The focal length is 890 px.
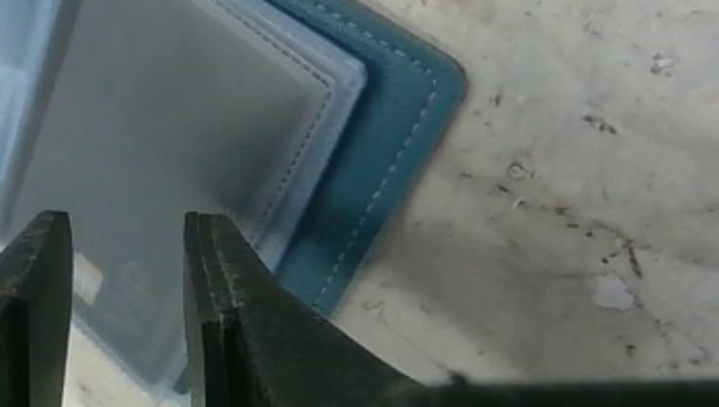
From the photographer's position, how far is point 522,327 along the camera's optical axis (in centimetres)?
15.9

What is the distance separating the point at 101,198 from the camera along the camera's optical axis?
180 millimetres

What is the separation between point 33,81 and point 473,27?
9.3 centimetres

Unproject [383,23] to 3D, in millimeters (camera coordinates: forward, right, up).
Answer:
(144, 3, 29)

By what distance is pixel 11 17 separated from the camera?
6.93 inches

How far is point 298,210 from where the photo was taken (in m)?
0.159

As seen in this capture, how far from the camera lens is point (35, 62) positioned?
176 mm

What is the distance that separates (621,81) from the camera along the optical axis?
135 millimetres

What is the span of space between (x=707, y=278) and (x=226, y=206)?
78mm

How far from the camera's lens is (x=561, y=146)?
14.3 cm

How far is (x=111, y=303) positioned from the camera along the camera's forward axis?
0.191 m

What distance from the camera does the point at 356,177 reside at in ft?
0.509

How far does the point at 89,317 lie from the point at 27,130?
44mm

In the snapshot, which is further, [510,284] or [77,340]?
[77,340]

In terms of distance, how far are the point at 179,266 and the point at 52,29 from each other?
5.4cm

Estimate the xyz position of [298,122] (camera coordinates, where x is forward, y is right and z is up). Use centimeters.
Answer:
(15.1, -1.1, 1.4)

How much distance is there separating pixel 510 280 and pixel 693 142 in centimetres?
3.7

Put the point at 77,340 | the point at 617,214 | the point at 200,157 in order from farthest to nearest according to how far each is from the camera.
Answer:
the point at 77,340 → the point at 200,157 → the point at 617,214

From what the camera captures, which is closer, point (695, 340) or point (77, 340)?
point (695, 340)

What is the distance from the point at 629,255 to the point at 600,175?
0.043 ft

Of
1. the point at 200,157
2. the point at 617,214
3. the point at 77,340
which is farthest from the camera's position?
the point at 77,340

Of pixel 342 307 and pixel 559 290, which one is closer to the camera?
pixel 559 290

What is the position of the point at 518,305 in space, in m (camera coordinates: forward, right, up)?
(0.157, 0.025, -0.016)
